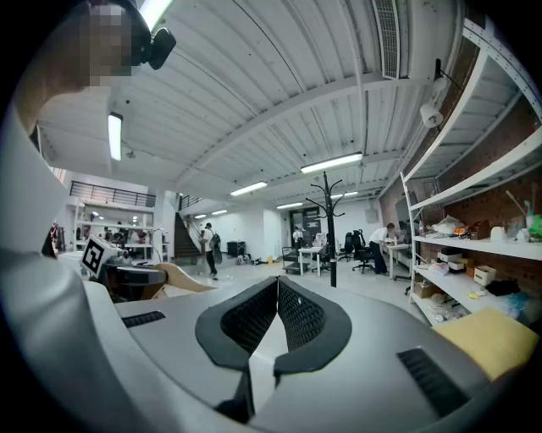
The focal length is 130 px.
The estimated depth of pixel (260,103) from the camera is 1.38 meters.
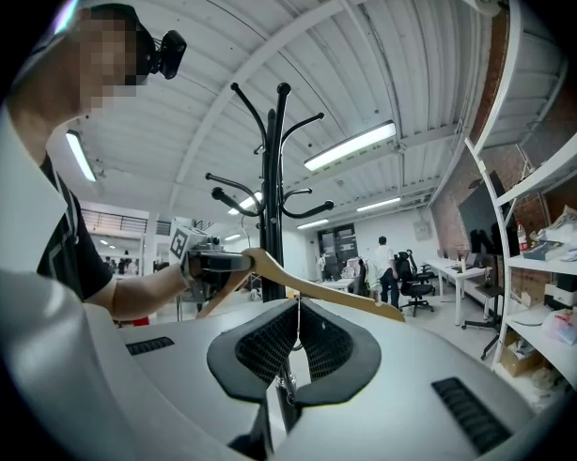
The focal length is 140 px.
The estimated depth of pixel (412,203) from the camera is 3.74 meters.
